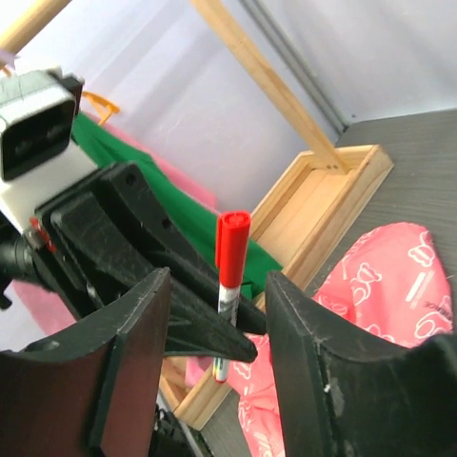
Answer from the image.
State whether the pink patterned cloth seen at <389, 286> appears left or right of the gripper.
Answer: right
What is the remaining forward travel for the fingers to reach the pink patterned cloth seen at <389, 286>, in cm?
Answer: 16.5 centimeters
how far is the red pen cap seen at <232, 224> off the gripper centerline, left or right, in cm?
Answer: right by 0.6 centimeters
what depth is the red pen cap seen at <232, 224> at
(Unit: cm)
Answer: 15.1 centimeters
